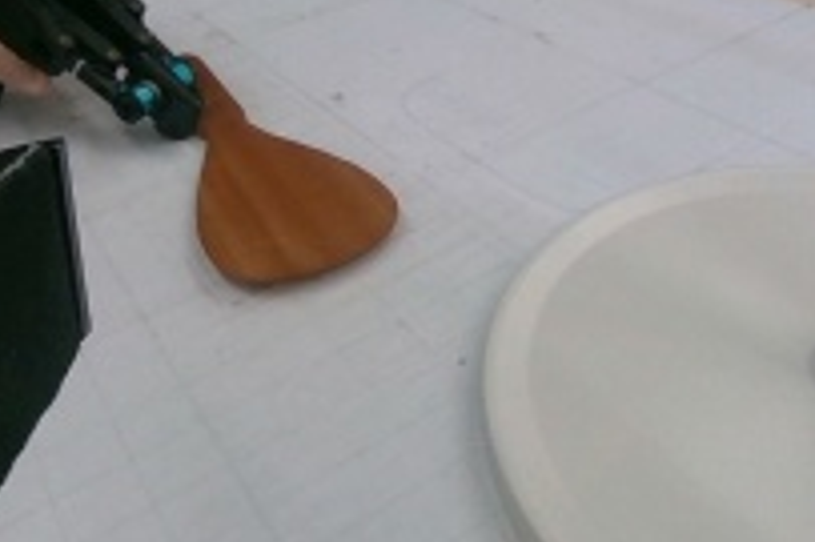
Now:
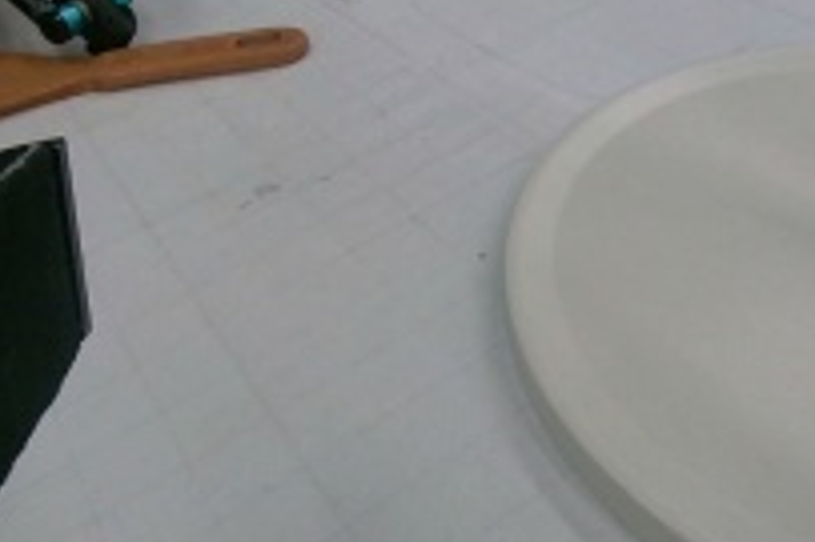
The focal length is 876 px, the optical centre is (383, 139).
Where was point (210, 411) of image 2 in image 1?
[201, 507]
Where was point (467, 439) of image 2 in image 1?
out of view
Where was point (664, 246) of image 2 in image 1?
[632, 359]
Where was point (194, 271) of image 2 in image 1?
[189, 366]
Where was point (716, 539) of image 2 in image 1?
out of view
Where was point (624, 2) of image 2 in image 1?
[601, 114]
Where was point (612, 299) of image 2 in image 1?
[582, 409]
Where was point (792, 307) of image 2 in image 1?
[748, 422]
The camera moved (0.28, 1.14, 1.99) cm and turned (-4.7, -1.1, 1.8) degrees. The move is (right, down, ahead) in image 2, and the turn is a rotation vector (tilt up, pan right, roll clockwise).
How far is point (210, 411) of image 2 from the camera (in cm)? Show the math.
In image 1: (201, 507)
Lens distortion: small
Corrected for the turn = (201, 507) rotated by (4.7, 1.1, -1.8) degrees = (234, 429)
Disparity in x = 234 − 210 = 24 px
Pixels from centre = 234 − 383 = -149 px
Depth = (focal length × move right − pixels from centre × move ahead) / disparity = (876 × 0.28 − (-149) × 1.99) / 24 = (245.28 − (-296.51)) / 24 = 541.79 / 24 = 22.6 cm
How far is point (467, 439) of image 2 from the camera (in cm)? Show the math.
In image 1: out of view, so can't triangulate
Estimated depth ≈ 20.8 cm
